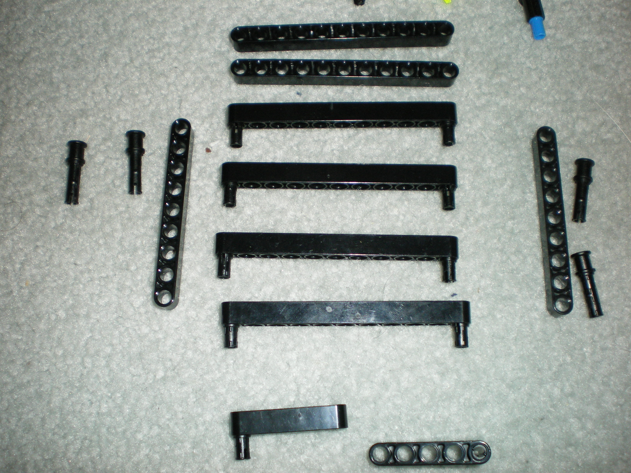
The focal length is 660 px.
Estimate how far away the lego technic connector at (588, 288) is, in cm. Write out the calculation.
Edge pixels: (580, 252), (596, 317)
True size ~ 2.4 cm
Size in the image = sqrt((596 - 580)**2 + (317 - 252)**2) = 67 px
Distance from the camera = focal length * true size / size in the image = 660 * 2.4 / 67 = 23.6 cm
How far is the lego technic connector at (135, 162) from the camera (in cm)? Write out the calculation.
Edge pixels: (135, 130), (133, 194)
True size ~ 2.4 cm
Size in the image = sqrt((135 - 133)**2 + (194 - 130)**2) = 64 px
Distance from the camera = focal length * true size / size in the image = 660 * 2.4 / 64 = 24.8 cm
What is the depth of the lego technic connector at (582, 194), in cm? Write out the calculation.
Edge pixels: (585, 158), (580, 222)
True size ~ 2.4 cm
Size in the image = sqrt((585 - 580)**2 + (222 - 158)**2) = 64 px
Distance from the camera = focal length * true size / size in the image = 660 * 2.4 / 64 = 24.8 cm
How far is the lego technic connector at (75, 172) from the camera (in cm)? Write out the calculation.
Edge pixels: (77, 140), (72, 204)
True size ~ 2.4 cm
Size in the image = sqrt((77 - 72)**2 + (204 - 140)**2) = 64 px
Distance from the camera = focal length * true size / size in the image = 660 * 2.4 / 64 = 24.8 cm
